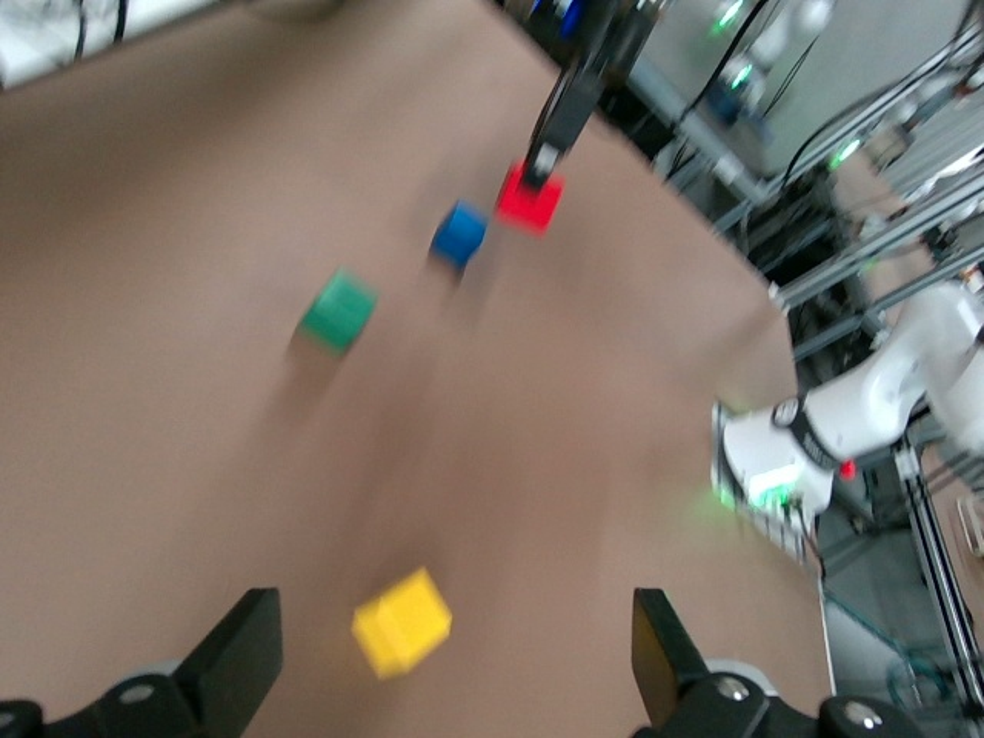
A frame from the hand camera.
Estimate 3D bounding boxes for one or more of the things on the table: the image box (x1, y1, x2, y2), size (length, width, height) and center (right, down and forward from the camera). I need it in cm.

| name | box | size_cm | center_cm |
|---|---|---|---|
| yellow cube | [352, 567, 452, 680] | [6.1, 5.0, 5.3] | [-7.5, 20.7, 47.6] |
| green cube | [301, 269, 378, 354] | [5.1, 5.1, 5.6] | [-15.2, -5.3, 59.0] |

